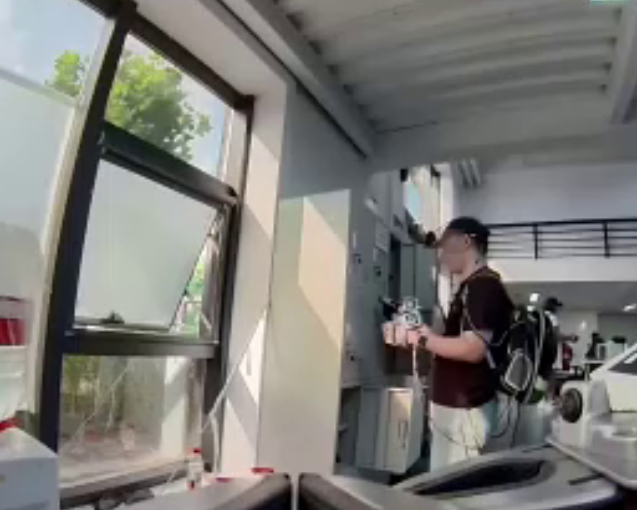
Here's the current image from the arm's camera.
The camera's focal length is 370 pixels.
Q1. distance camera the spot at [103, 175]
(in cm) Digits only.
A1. 145.6

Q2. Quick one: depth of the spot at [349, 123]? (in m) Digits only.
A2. 2.733

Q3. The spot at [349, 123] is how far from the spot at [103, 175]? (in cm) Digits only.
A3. 182.5

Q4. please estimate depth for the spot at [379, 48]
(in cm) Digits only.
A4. 222.4

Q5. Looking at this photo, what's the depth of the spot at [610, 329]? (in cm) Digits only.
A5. 590.1

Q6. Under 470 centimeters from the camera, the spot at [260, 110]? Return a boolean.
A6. true

